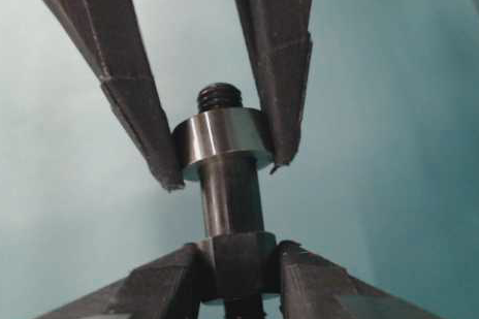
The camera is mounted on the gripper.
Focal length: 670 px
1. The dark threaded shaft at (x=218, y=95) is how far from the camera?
6.4 in
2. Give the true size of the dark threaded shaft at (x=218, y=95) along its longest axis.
0.4 in
